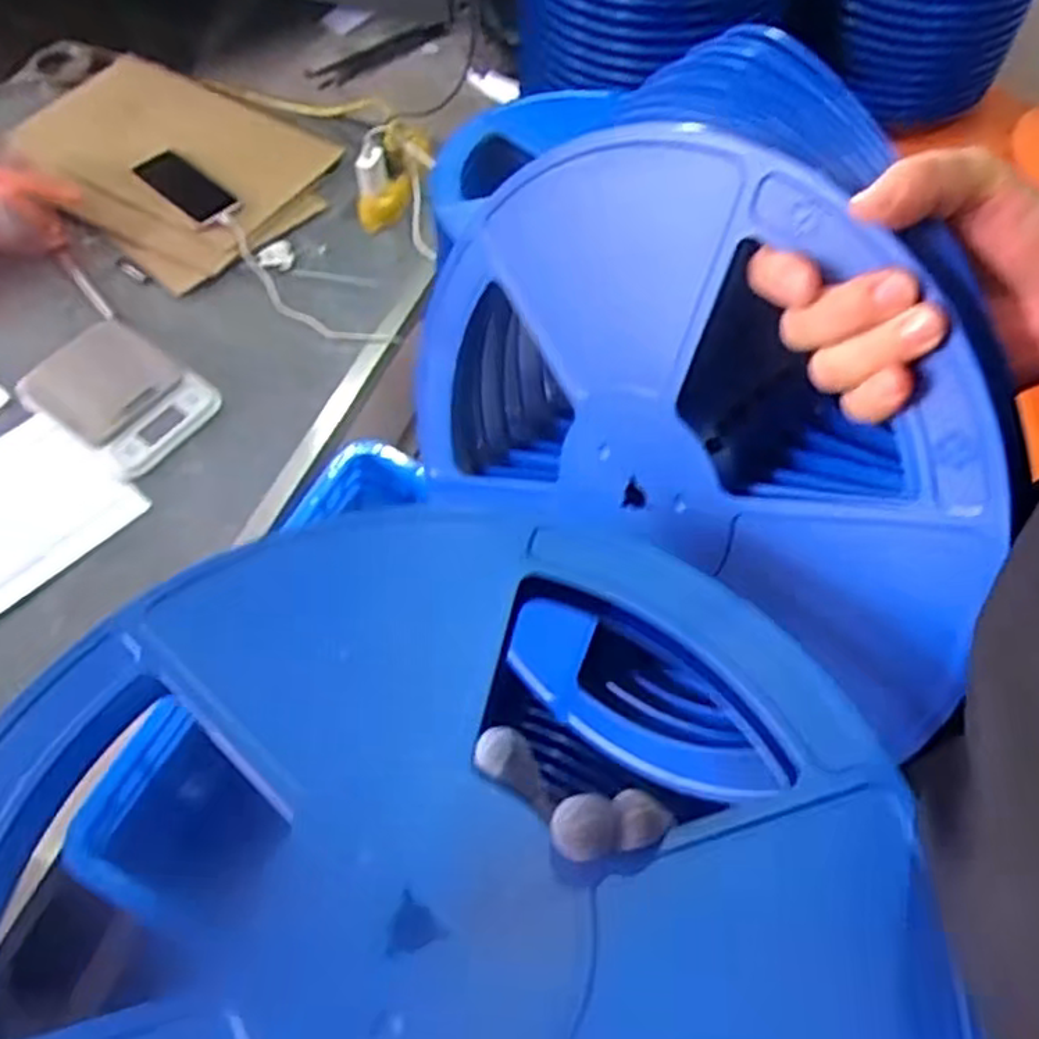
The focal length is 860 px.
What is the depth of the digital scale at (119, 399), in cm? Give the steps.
Opposite edges: (56, 350), (185, 441)
True size ≈ 18.5 cm
Apparent size = √((185 − 56)² + (441 − 350)²) = 158 px
Distance from the camera = focal length × true size / apparent size = 860 × 18.5 / 158 = 100.7 cm
